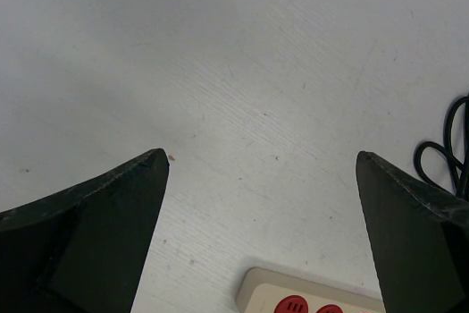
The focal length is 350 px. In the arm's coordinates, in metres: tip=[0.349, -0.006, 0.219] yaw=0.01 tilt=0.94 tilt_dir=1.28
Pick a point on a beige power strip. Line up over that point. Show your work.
Beige power strip: pixel (274, 301)
Going straight down, the gripper lands at: (190, 136)
Offset right in the picture ~ 0.076 m
Offset up in the picture ~ -0.162 m
Picture right, in the arm's axes = (cos(yaw), sin(yaw)) = (cos(0.01), sin(0.01)) = (1.000, 0.010)
Picture up, in the arm's axes = (-sin(yaw), cos(yaw)) = (-0.010, 1.000)
Move = offset right * picture right + offset up * picture up = 0.076 * (1.000, 0.010) + (-0.162) * (-0.010, 1.000) = (0.078, -0.161) m
Target = tip + move = (0.349, -0.006) + (0.078, -0.161) = (0.427, -0.167) m
Length of the move = sqrt(0.078**2 + (-0.161)**2) = 0.179 m
Lined up to begin with (within 0.02 m)? 0.179 >= 0.02, so no
